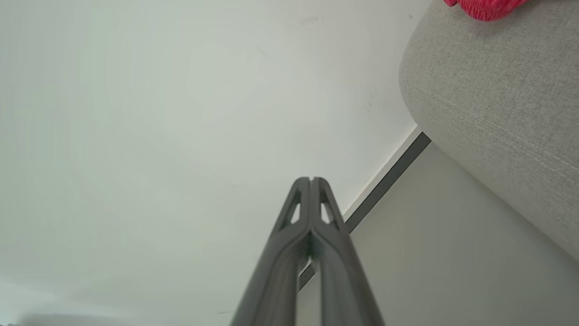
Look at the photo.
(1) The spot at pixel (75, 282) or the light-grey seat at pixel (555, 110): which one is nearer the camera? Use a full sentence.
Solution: Of the two, the spot at pixel (75, 282) and the light-grey seat at pixel (555, 110), the one nearest the camera is the light-grey seat at pixel (555, 110).
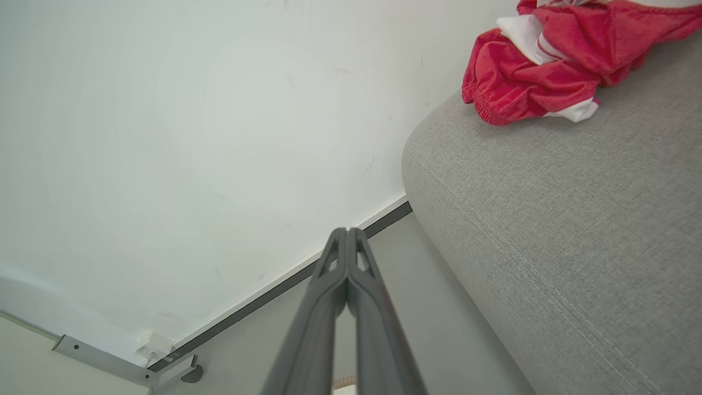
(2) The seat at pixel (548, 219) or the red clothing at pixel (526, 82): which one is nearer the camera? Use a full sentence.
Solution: Of the two, the seat at pixel (548, 219) and the red clothing at pixel (526, 82), the one nearest the camera is the seat.
